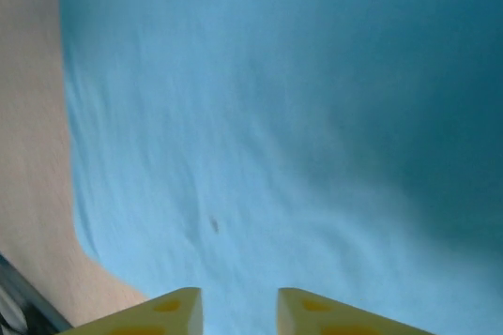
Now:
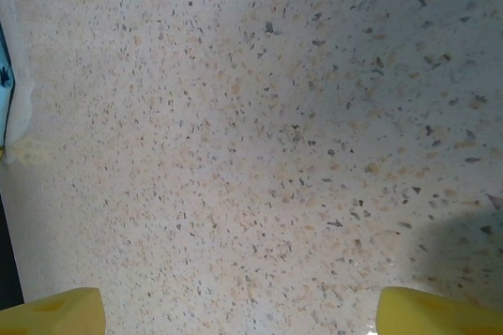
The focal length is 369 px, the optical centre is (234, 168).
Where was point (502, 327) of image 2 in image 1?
on the gripper
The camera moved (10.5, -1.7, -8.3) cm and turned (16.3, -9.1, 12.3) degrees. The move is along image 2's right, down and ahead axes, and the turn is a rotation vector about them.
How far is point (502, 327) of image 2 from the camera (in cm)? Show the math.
Match in image 1: it moves with the camera, so can't triangulate
Estimated depth ≈ 6.9 cm
